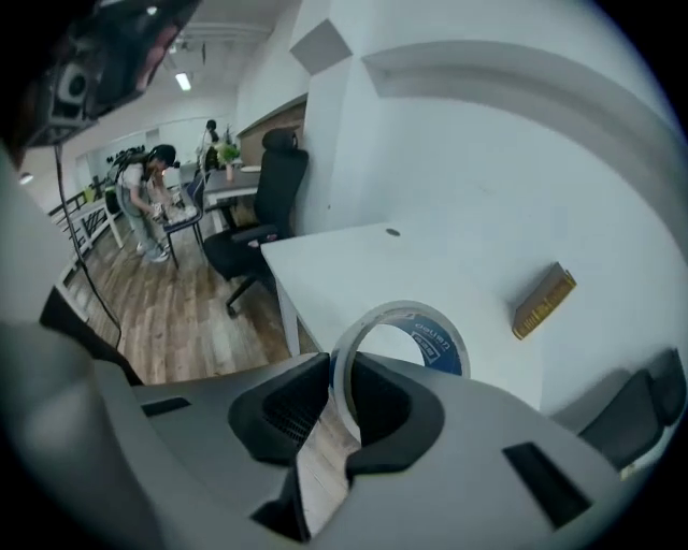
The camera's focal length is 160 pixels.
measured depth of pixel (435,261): 563 mm
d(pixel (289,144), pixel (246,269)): 763 mm
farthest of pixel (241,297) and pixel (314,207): Pixel (241,297)
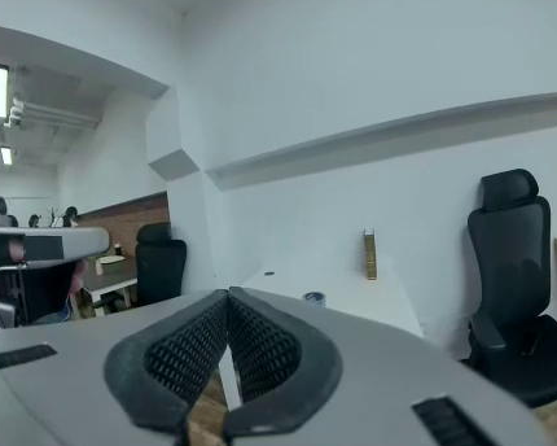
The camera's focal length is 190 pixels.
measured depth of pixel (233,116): 1094 mm
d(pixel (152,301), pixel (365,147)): 1725 mm
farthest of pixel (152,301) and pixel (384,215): Pixel (152,301)
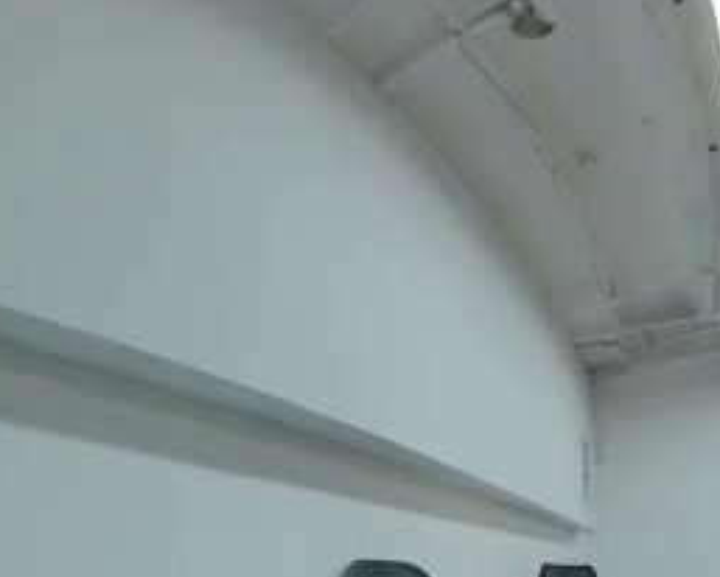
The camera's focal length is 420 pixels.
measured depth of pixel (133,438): 705 mm
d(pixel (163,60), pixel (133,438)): 927 mm
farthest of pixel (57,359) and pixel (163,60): Pixel (163,60)
